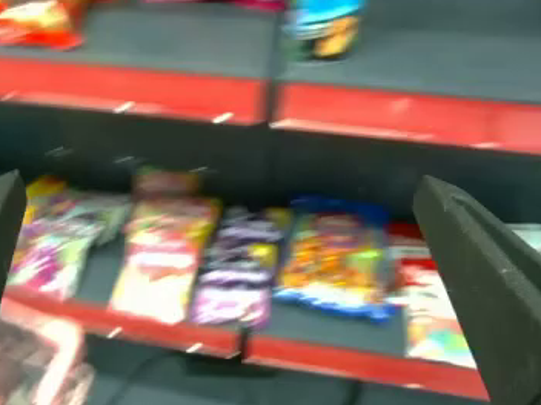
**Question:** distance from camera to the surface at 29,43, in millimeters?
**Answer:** 484 mm

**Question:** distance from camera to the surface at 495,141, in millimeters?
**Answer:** 471 mm

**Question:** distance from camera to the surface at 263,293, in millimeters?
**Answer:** 765 mm

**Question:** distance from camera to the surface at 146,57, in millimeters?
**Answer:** 470 mm

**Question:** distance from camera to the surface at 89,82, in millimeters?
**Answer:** 472 mm

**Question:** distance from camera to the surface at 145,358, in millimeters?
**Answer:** 1100 mm

